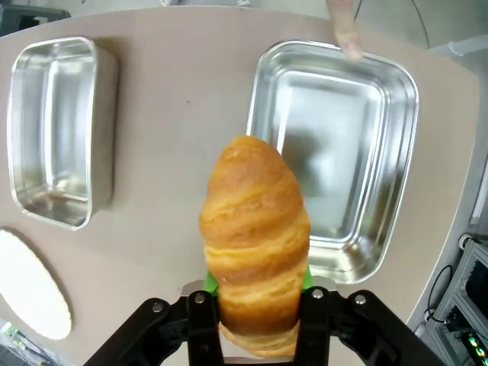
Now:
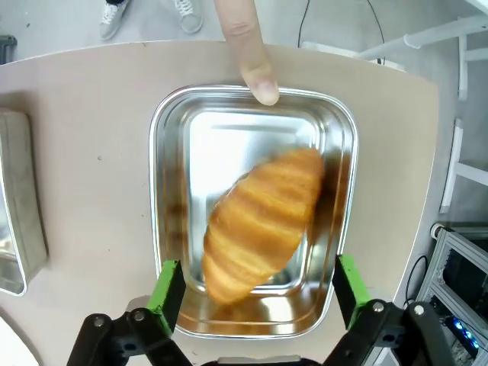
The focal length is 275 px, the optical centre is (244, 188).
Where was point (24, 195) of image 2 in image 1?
[105, 128]
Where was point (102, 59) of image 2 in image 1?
[200, 16]
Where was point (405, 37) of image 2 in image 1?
[450, 45]
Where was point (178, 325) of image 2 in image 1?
hidden
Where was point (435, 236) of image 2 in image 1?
[462, 247]
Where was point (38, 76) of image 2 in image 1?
[131, 25]
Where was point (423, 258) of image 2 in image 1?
[448, 267]
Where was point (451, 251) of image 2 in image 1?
[477, 263]
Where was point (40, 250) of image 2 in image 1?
[106, 187]
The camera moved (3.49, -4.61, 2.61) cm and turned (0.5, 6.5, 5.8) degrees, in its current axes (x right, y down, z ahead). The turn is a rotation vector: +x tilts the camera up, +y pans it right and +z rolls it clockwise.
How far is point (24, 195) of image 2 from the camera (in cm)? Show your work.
Match in image 1: (105, 128)
Lens distortion: too large to triangulate
Depth by eye ~ 19.1 cm
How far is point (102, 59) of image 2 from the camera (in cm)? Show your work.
Match in image 1: (200, 16)
Lens distortion: too large to triangulate
Depth by eye ~ 18.9 cm
